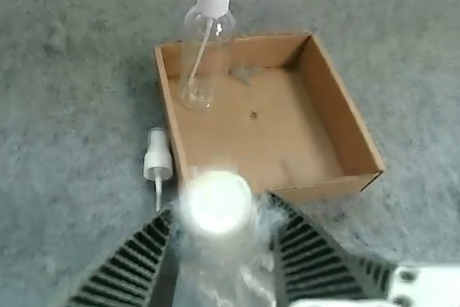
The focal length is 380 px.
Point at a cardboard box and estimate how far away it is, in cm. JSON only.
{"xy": [324, 119], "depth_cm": 42.3}
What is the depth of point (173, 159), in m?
0.37
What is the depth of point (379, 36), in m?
0.51
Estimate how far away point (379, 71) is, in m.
0.48
